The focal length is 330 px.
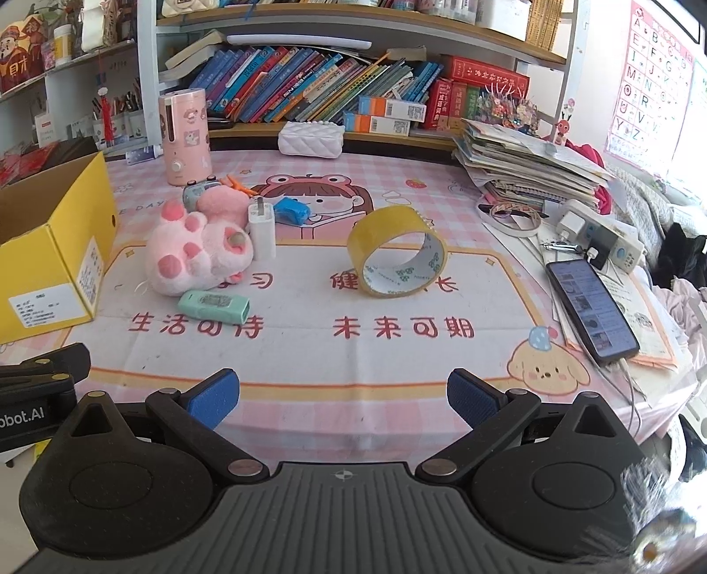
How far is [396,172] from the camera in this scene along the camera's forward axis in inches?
23.32

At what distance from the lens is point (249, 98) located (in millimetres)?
646

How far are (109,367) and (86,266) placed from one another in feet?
0.386

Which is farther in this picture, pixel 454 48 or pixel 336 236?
pixel 454 48

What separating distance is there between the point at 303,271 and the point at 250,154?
1.334 feet

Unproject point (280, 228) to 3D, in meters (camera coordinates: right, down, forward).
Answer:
(-0.077, -0.083, 0.411)

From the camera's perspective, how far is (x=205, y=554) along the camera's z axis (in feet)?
0.107

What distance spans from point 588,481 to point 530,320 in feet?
1.037

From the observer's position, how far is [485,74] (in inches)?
23.87

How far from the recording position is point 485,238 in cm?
43.5

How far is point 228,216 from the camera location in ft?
1.118

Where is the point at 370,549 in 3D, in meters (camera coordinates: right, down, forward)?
(0.004, 0.037, 0.037)

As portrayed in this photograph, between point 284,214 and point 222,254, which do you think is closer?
point 222,254

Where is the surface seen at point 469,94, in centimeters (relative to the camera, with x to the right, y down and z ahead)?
(32.1, -50.0, 67.4)

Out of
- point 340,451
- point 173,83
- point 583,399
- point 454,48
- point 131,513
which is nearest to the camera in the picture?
point 131,513

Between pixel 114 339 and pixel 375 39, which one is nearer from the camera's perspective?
pixel 114 339

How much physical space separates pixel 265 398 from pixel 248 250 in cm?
14.7

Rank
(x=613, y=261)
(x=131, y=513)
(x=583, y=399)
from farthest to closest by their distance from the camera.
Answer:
(x=613, y=261)
(x=583, y=399)
(x=131, y=513)

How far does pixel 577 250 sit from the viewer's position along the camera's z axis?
411 millimetres

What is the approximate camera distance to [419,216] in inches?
11.62

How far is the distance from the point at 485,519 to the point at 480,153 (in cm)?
56.4

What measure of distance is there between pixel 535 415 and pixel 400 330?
220 millimetres

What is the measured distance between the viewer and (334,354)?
0.271 metres
